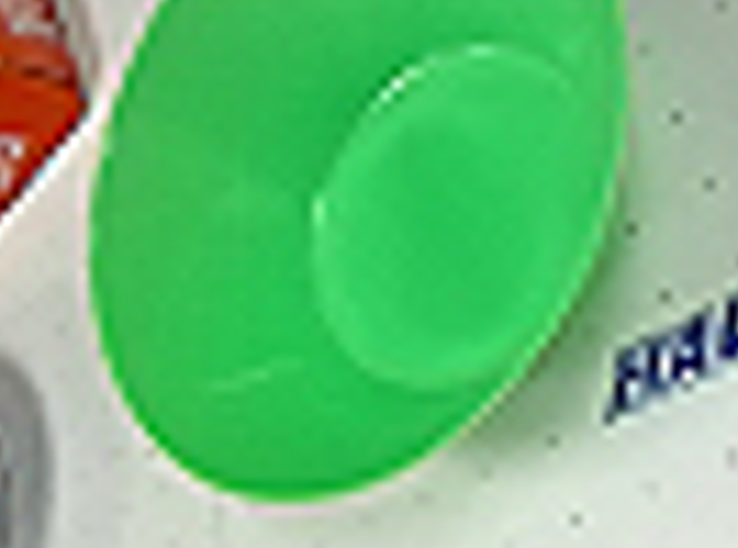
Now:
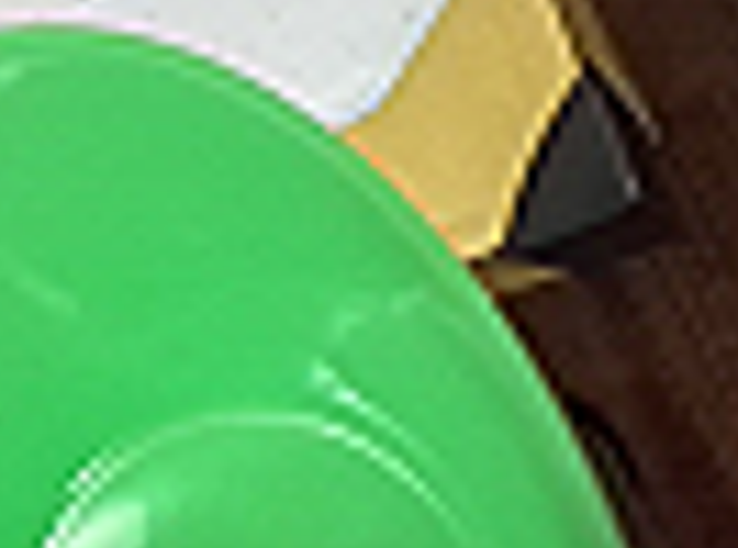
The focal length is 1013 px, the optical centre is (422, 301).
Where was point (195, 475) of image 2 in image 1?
out of view
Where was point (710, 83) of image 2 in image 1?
out of view
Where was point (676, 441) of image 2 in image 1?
out of view
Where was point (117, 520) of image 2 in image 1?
out of view
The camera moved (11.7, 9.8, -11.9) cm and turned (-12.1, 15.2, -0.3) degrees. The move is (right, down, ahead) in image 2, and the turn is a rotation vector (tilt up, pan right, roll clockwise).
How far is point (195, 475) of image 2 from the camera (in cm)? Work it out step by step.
In image 1: out of view, so can't triangulate
Depth ~ 17.6 cm
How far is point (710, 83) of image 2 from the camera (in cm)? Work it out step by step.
In image 1: out of view, so can't triangulate
Depth ~ 104.7 cm
